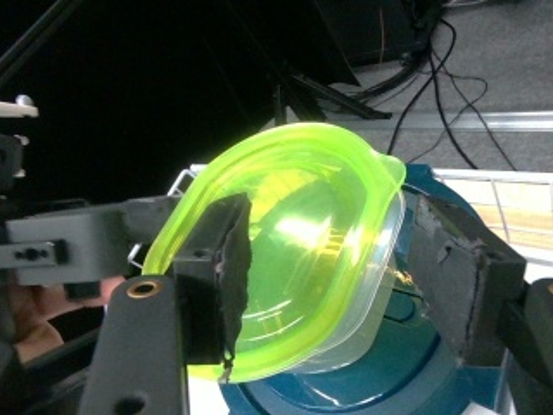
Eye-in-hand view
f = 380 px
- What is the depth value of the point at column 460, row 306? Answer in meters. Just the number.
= 0.080
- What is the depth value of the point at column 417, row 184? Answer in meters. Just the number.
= 0.188
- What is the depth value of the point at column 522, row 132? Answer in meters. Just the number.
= 1.195
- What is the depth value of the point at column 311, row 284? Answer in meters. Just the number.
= 0.126
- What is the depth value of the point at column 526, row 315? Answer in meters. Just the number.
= 0.069
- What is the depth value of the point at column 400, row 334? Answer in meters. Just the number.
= 0.148
